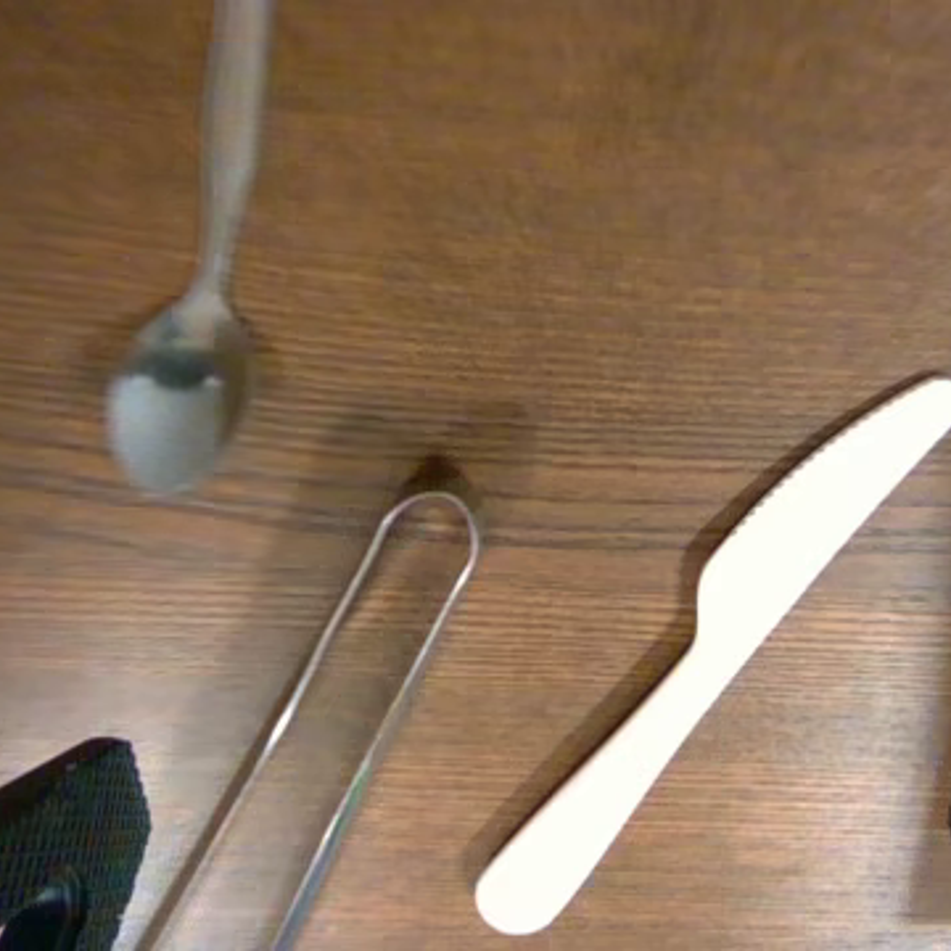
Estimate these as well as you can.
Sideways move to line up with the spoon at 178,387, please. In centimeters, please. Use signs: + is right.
-8.2
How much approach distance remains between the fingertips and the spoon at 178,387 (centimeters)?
10.5
